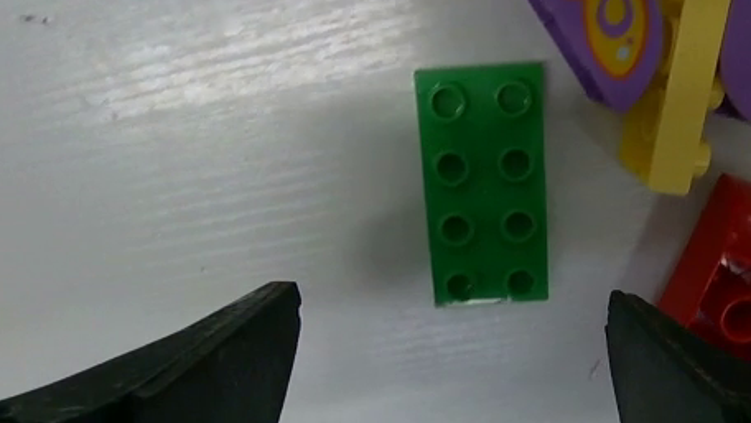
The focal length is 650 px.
(1) Is the list [the long yellow brick @ (697, 28), the flat green eight-stud plastic brick @ (480, 183)] already sorted by image x from largest to smallest, with x growing rightward?
Solution: Yes.
(2) In a mirror-image copy of the picture, is the flat green eight-stud plastic brick @ (480, 183) farther right than the small red round-cornered brick @ (750, 275)?
Solution: Yes.
(3) If the photo is revealed on screen with a downward wipe, which of the small red round-cornered brick @ (750, 275) or the long yellow brick @ (697, 28) shows up first?
Solution: The long yellow brick.
(4) Would a rule saying the gripper must be to the left of the small red round-cornered brick @ (750, 275), in the camera's view, be satisfied?
Solution: Yes.
